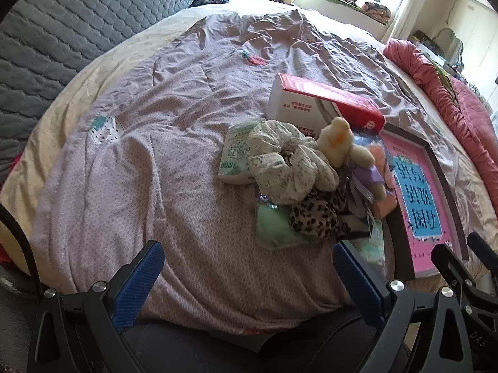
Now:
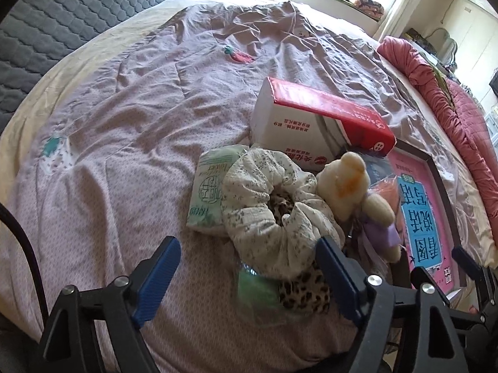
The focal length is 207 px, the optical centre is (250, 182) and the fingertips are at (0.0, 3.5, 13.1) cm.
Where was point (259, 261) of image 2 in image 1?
[274, 190]
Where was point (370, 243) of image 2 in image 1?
[359, 181]
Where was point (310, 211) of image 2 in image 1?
[309, 151]
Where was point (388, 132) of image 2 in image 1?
[377, 114]
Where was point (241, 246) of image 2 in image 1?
[261, 178]
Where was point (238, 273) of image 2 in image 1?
[257, 208]
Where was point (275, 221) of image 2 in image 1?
[286, 163]
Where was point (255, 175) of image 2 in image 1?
[270, 134]
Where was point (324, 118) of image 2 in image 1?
[322, 101]
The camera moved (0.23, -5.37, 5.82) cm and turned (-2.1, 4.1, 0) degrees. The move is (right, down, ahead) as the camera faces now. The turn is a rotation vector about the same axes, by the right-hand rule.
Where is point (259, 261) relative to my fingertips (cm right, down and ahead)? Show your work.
Same point in image 1: (274, 190)
Lens distortion: small
Corrected for the turn = (274, 190) rotated by (2.1, -4.1, 0) degrees = (259, 182)
Parallax in y = 182 - 261 = -79 px
Pixels from centre = 182 - 182 = 0 px
Depth = (focal length × move down - pixels from centre × move ahead) / parallax = (207 × (-5.37) - 0 × 5.82) / (-79) = (-1111.59 - 0) / (-79) = -1111.59 / (-79) = 14.1 cm
Right of the camera ≈ 0.7 cm
Down from the camera ≈ 5.6 cm
Offset = (right, down, depth) - fingertips = (0.7, 5.6, 14.1) - (0.0, 3.5, 13.1) = (0.7, 2.1, 1.0) cm
Between the fingers? no
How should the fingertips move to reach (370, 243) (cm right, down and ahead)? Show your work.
Same point in image 1: (359, 181)
Lens distortion: too large to triangulate
Depth ≈ 13.3 cm
Right of the camera ≈ 9.1 cm
Down from the camera ≈ 4.6 cm
Offset = (right, down, depth) - fingertips = (9.1, 4.6, 13.3) - (0.0, 3.5, 13.1) = (9.1, 1.1, 0.2) cm
Between the fingers? no
